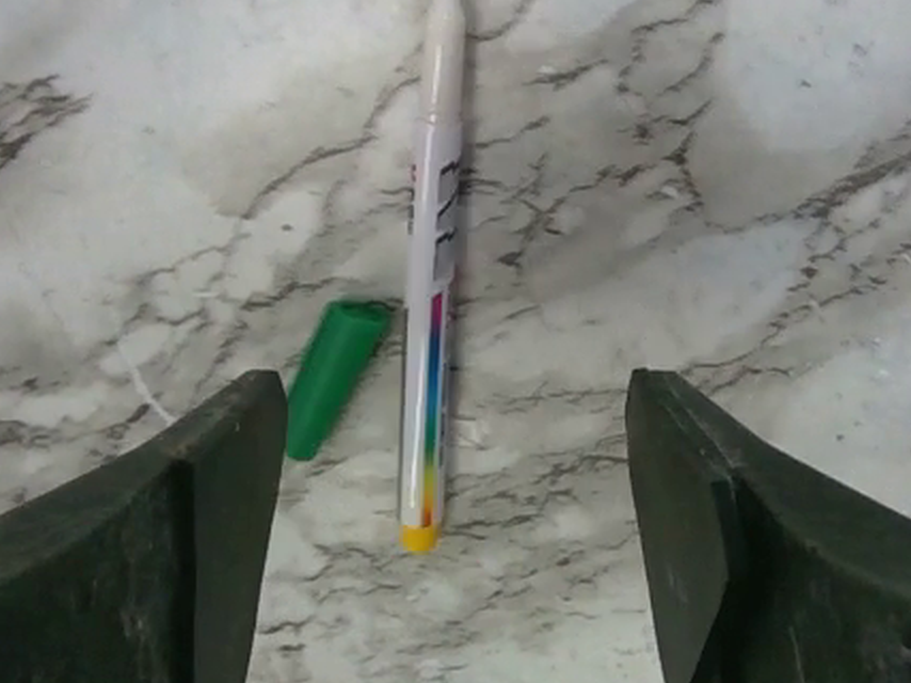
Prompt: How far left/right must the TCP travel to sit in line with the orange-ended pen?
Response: 0.7 centimetres to the left.

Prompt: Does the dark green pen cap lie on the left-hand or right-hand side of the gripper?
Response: Left.

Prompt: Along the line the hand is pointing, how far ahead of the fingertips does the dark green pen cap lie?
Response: Around 3.5 centimetres.

